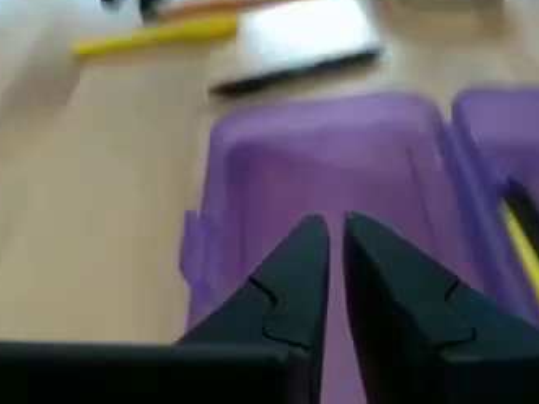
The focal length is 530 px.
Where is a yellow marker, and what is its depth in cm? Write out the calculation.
Pixel: (217, 26)
Endpoints: (73, 46), (236, 25)
Size in pixels = sqrt((236 - 73)**2 + (46 - 25)**2) = 164 px
Real size ~ 13.0 cm
Distance from the camera = focal length * real size / size in pixels = 530 * 13.0 / 164 = 42.0 cm
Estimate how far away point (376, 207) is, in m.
0.297
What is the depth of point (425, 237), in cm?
28.1
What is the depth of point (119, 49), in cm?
41.7
